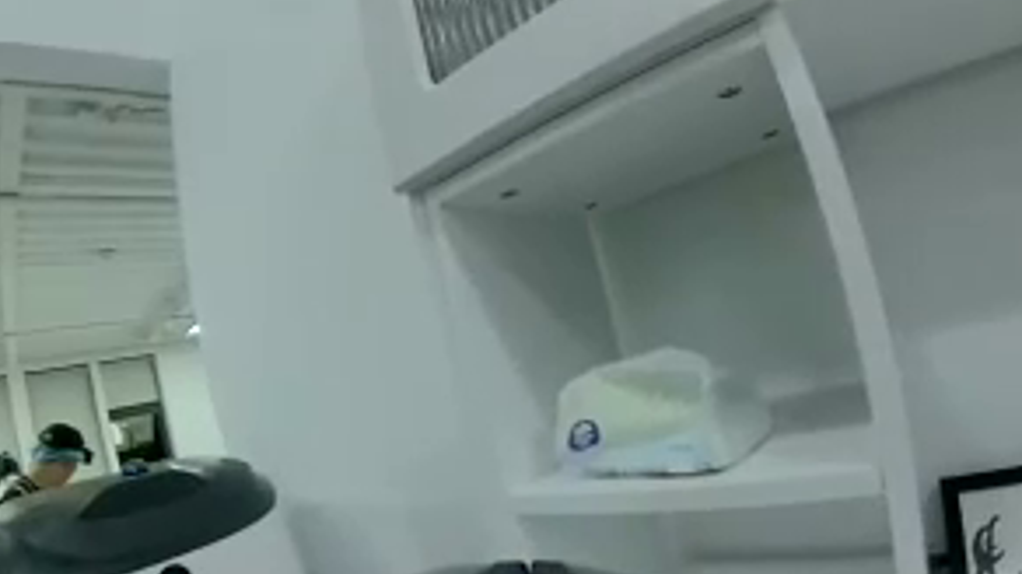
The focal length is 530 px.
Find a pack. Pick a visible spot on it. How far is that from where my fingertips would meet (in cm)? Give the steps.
Where the fingertips would meet: at (506, 564), depth: about 10.7 cm
Pack: at (663, 418), depth: about 33.5 cm
Ahead = object depth - fingertip depth = 33.5 - 10.7 = 22.8 cm
Right of the fingertips: about 8.8 cm
Down from the fingertips: about 1.4 cm
Distance = sqrt(ahead^2 + right^2 + down^2) = sqrt(22.8^2 + 8.8^2 + 1.4^2) = 24.5 cm
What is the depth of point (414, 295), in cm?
80.0
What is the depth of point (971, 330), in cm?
38.2
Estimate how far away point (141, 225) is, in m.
2.894
